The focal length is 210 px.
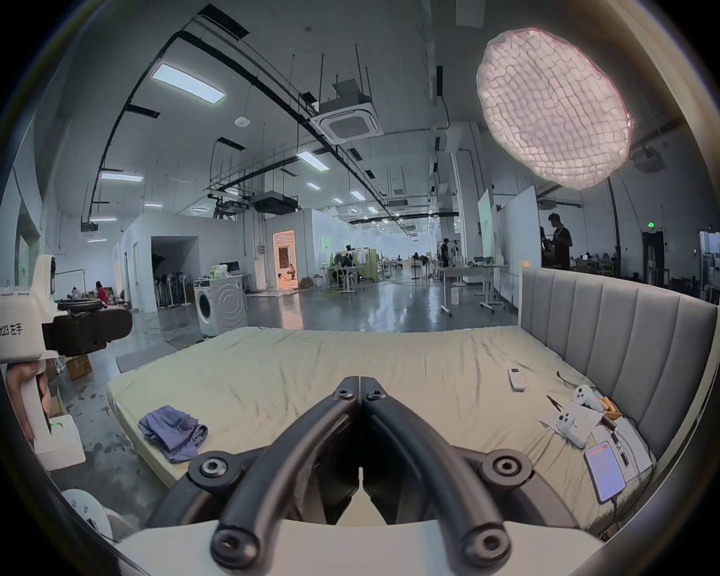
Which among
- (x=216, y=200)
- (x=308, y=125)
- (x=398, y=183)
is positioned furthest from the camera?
(x=398, y=183)

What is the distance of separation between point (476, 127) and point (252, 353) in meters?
7.754

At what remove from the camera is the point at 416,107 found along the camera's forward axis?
4.305 metres

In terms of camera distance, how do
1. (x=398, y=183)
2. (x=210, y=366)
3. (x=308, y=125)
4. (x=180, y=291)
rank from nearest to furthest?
(x=210, y=366) < (x=308, y=125) < (x=180, y=291) < (x=398, y=183)

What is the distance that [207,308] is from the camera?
97.65 inches

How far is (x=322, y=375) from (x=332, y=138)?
4038 millimetres

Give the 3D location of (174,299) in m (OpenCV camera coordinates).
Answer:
(-6.123, 0.359, 5.244)

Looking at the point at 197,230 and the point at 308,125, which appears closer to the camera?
the point at 308,125

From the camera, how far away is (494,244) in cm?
333.6

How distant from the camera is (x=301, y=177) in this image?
24.136 ft

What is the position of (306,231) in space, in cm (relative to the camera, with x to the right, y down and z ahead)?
(-192.8, -202.0, 732.5)

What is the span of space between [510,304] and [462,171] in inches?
166.55

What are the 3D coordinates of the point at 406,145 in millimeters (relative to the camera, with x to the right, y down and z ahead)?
(1626, -5028, 6323)

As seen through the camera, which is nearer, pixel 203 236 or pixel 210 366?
pixel 210 366

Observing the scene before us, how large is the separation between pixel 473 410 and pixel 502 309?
326.4 centimetres

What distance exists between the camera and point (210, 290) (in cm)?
235.5

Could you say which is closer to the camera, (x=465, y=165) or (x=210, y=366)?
(x=210, y=366)

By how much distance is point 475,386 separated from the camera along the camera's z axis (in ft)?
1.971

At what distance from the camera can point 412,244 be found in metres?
7.392

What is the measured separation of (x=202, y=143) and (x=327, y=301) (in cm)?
640.7

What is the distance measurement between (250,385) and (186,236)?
739.2cm

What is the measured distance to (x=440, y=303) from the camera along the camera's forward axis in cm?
394.0

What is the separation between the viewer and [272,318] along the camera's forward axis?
384.7cm
